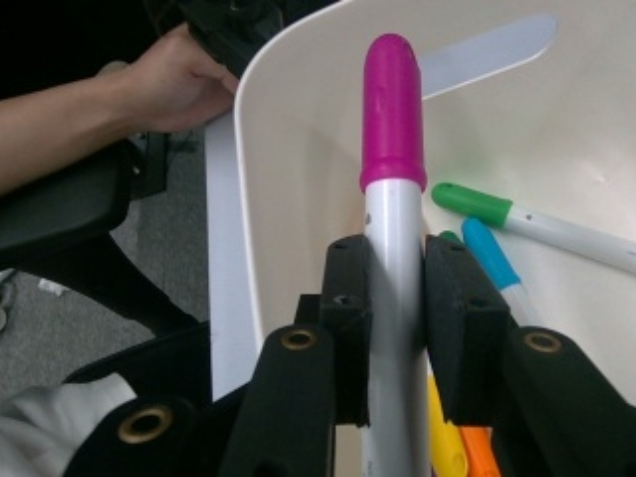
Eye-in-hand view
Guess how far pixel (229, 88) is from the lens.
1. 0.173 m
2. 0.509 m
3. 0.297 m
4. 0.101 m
3. 0.297 m
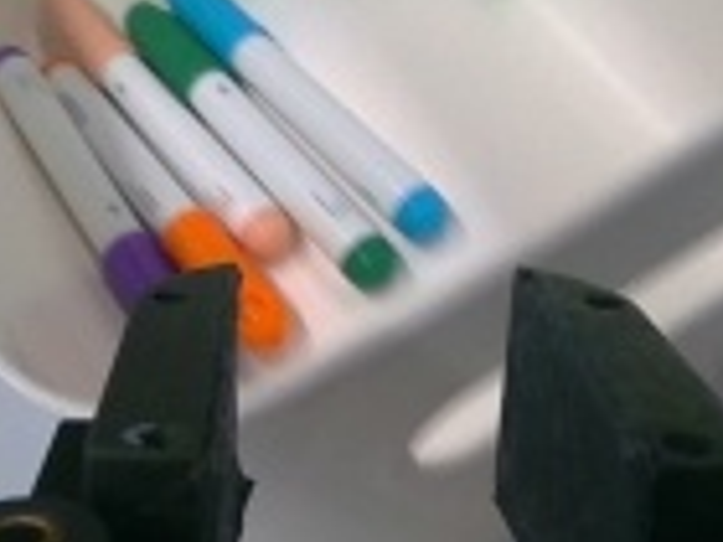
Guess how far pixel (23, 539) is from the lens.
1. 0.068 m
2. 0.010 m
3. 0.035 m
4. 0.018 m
1. 0.068 m
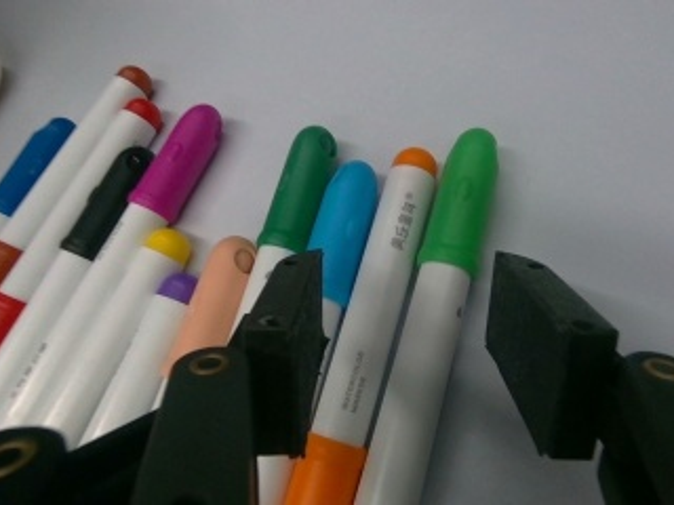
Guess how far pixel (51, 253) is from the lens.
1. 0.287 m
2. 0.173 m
2. 0.173 m
